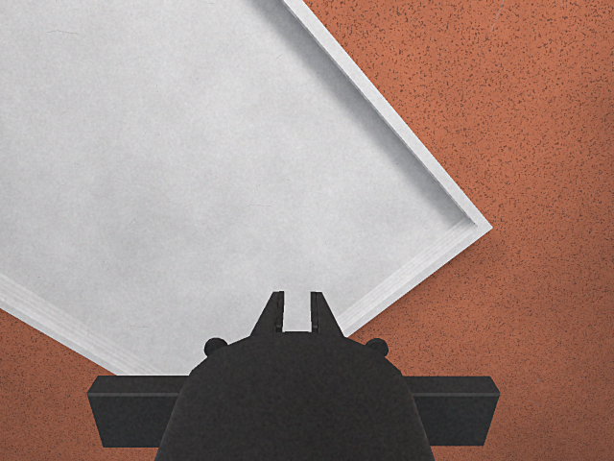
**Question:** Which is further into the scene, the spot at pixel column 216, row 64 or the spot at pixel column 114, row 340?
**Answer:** the spot at pixel column 114, row 340

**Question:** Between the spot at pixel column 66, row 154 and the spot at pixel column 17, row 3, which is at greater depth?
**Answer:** the spot at pixel column 66, row 154

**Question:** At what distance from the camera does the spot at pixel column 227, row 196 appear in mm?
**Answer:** 210mm

